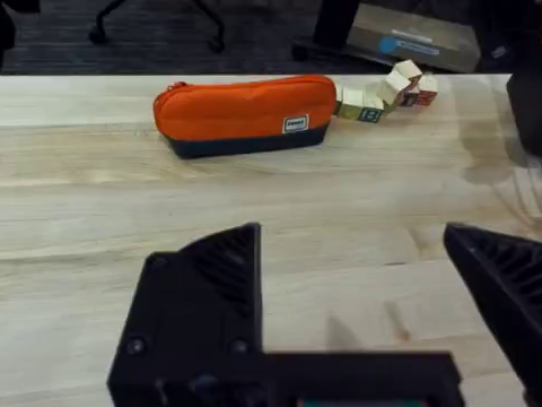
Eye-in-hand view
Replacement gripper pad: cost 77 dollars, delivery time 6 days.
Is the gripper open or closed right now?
The gripper is open, with a wide gap between its two black fingers.
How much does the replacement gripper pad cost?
The replacement gripper pad costs 77 dollars.
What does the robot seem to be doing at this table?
It seems to be hovering over the table, perhaps about to reach for the zipped case or the blocks.
Range to the surface at (486, 65)? In cm, please. No need to be exact. Number only.
209
At what distance from the camera does the surface at (158, 146) appear? In cm, please. No need to be exact. Number only.
54
What's the range from the camera to the orange pouch at (244, 111)? In cm, please. No need to be exact. Number only.
49
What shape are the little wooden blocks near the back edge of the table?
Small cubes
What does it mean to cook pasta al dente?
Cooked but still firm to the bite
From the camera, how far is the surface at (324, 55)? In cm, please. No need to be exact. Number only.
195
